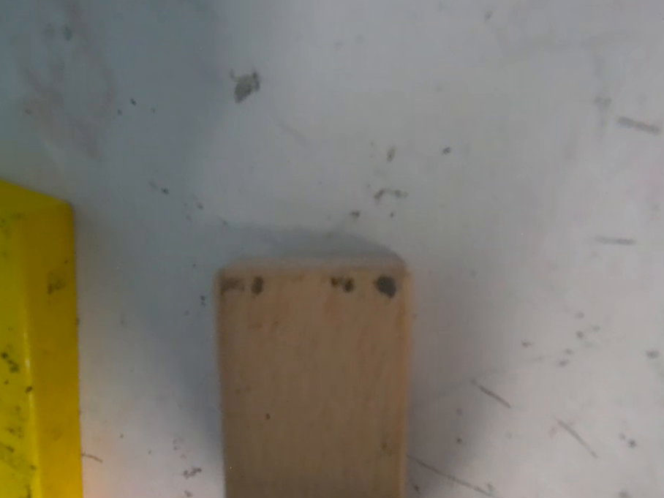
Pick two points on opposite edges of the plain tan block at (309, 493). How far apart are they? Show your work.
Actual size: about 2.9 cm
Opposite edges: (225, 493), (404, 493)
Size in the image = 404 - 225 = 179 px
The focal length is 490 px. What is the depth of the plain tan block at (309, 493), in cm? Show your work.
Depth = focal length * actual size / size in the image = 490 * 2.9 / 179 = 7.9 cm
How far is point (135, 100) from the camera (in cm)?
9.2
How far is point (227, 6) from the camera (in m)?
0.080
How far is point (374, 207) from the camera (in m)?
0.083
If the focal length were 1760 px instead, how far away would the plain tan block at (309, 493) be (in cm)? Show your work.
Depth = focal length * actual size / size in the image = 1760 * 2.9 / 179 = 28.5 cm
